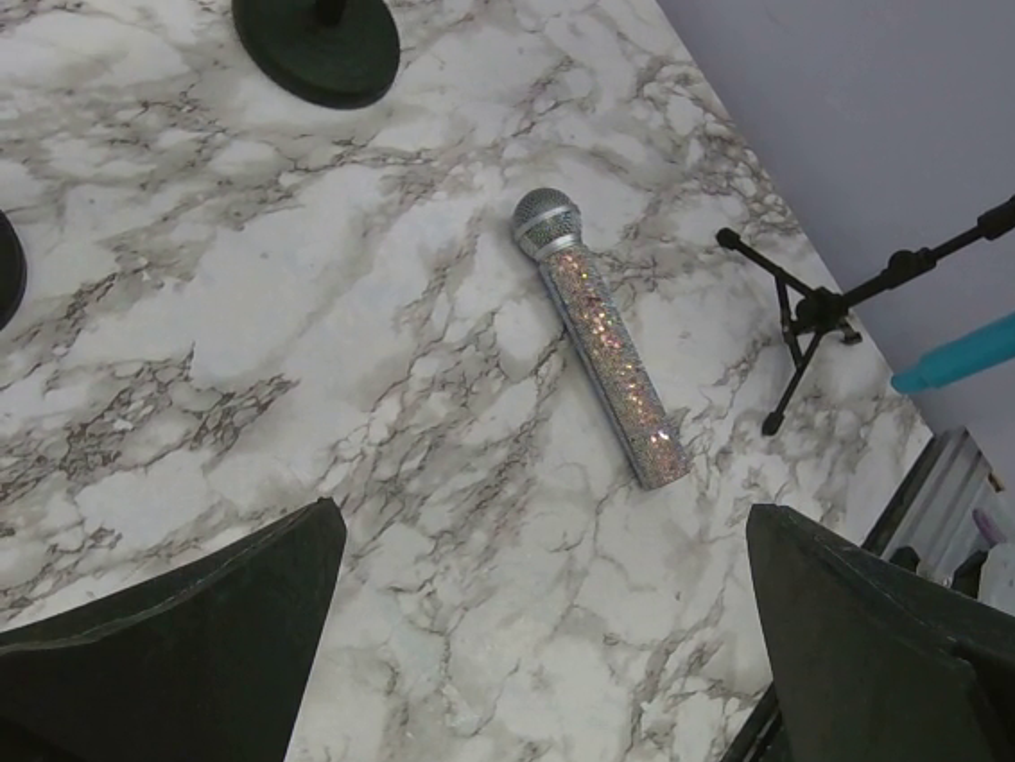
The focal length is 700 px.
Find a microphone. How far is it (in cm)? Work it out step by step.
Location: (547, 219)
Edges: (531, 193), (674, 480)
Span in the image = √((674 - 531)² + (480 - 193)²) = 321 px
True span ≈ 23.0 cm
Depth = focal length × true span / span in the image = 700 × 23.0 / 321 = 50.2 cm
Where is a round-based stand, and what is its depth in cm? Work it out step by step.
Location: (329, 49)
Edges: (248, 52), (399, 52)
Span in the image = 399 - 248 = 151 px
True span ≈ 10.3 cm
Depth = focal length × true span / span in the image = 700 × 10.3 / 151 = 47.7 cm
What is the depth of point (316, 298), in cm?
43.4
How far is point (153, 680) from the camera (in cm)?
8.3
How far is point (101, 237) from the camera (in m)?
0.376
